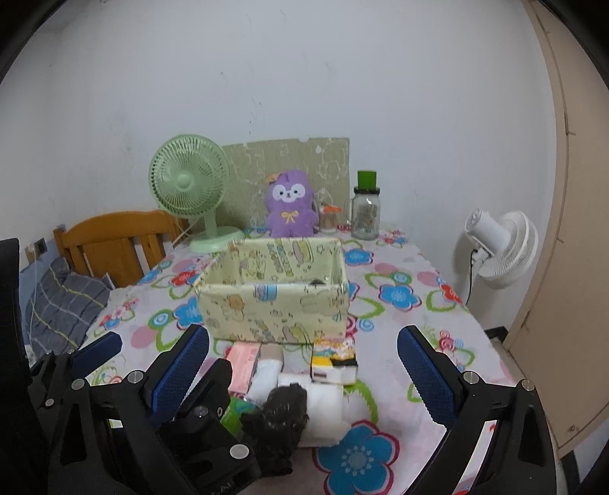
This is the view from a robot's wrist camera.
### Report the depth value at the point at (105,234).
about 75.6 cm

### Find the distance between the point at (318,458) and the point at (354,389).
about 9.6 cm

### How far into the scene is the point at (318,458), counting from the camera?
about 16.9 cm

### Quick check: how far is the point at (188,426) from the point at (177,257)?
about 61.6 cm

